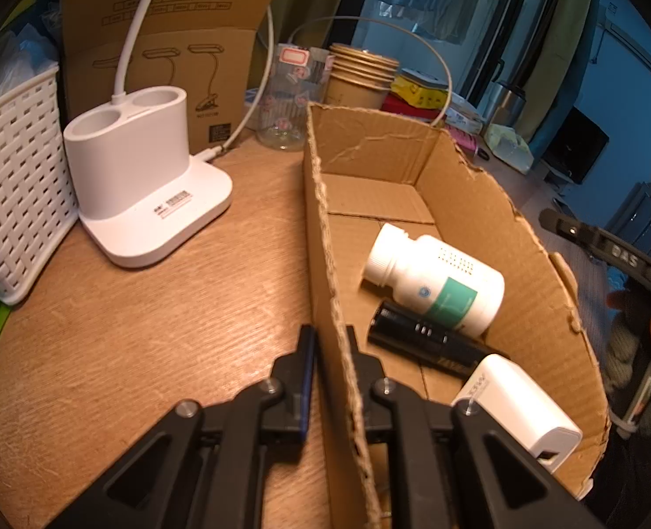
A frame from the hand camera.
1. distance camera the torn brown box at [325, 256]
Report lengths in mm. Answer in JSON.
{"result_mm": 90}
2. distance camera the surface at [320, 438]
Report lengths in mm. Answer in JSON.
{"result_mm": 103}
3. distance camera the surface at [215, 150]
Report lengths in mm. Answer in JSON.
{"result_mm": 204}
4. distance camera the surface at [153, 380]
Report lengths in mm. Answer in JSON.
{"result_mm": 98}
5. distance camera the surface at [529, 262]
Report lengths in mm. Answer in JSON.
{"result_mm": 124}
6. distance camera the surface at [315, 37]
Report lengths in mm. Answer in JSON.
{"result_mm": 290}
